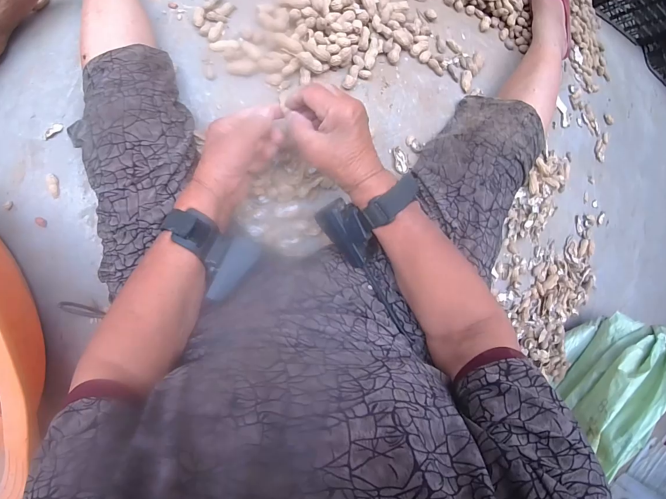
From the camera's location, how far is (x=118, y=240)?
0.314m

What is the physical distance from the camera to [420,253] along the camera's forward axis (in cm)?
34.4

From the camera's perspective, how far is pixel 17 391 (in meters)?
0.226

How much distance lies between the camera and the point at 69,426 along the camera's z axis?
179 millimetres

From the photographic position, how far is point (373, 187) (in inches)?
13.63

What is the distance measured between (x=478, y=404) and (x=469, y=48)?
53.0 cm

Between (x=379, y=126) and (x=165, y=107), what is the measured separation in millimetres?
287

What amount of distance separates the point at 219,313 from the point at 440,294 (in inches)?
8.38

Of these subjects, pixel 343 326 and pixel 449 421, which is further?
pixel 343 326

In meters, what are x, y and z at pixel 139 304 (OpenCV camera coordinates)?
(-0.158, 0.049, 0.265)

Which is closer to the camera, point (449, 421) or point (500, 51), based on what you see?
point (449, 421)

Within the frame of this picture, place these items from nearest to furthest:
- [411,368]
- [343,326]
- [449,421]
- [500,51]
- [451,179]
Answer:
[449,421], [411,368], [343,326], [451,179], [500,51]

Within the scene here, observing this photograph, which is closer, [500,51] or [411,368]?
[411,368]

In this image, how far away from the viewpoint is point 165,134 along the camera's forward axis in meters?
0.335

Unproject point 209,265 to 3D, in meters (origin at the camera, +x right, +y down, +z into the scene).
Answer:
(-0.115, 0.017, 0.325)

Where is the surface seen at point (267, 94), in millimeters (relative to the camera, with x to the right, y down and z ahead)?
(-83, -206, 441)

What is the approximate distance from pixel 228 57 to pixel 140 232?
275 mm

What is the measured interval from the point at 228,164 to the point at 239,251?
85mm

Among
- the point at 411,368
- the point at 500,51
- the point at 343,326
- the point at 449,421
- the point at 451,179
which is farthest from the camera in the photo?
the point at 500,51

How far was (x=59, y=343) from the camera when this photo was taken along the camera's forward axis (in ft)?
1.338

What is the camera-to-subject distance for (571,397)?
51.0 cm

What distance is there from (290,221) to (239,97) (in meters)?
0.179

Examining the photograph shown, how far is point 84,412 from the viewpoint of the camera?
191 mm
